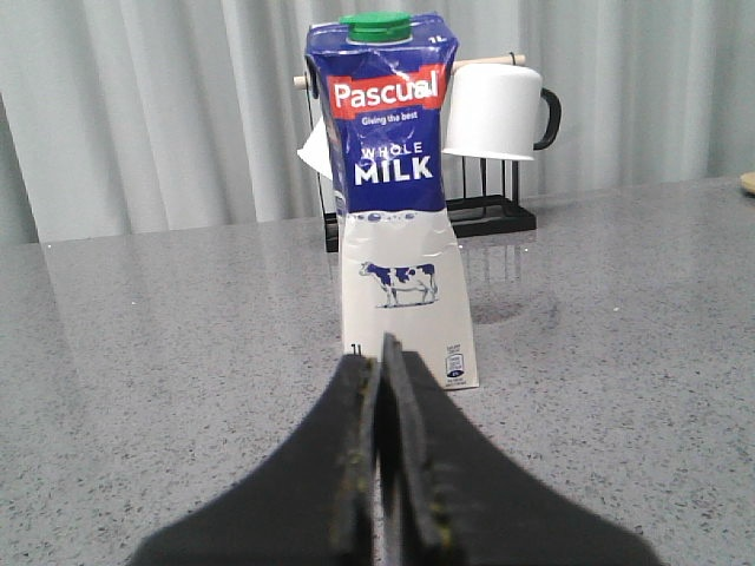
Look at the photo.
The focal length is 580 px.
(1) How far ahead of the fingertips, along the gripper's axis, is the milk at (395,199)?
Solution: About 172 mm.
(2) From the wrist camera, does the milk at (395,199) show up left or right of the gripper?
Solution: Right.
